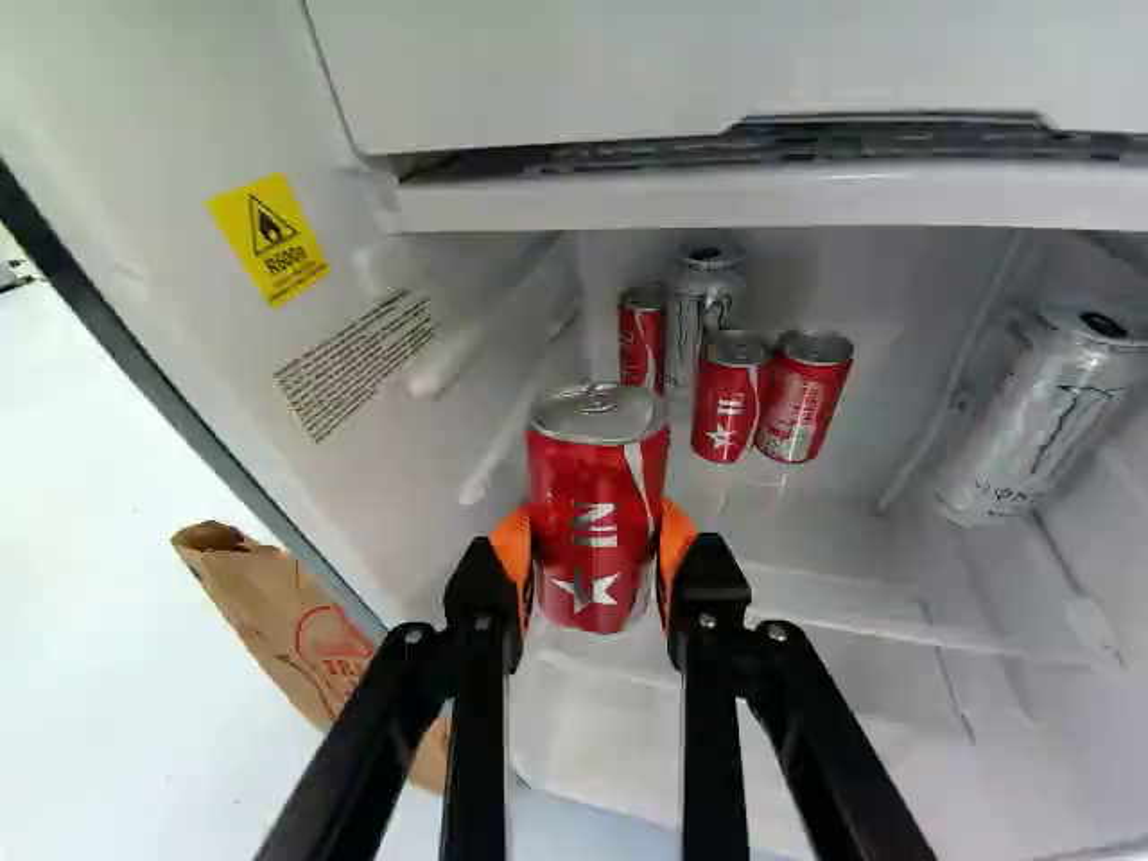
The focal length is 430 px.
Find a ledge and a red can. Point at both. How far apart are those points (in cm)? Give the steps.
Ledge: at (718, 201), depth ≈ 13.6 cm
Red can: at (596, 512), depth ≈ 17.1 cm
Difference across the image ≈ 11.1 cm
Depth difference = 17.1 − 13.6 = 3.5 cm
Straight-line distance = √(difference across the image² + depth difference²) = √(11.1² + 3.5²) = 11.6 cm
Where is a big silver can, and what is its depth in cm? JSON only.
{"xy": [1039, 415], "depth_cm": 25.3}
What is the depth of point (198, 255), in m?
0.113
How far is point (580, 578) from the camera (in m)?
0.186
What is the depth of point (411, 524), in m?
0.221
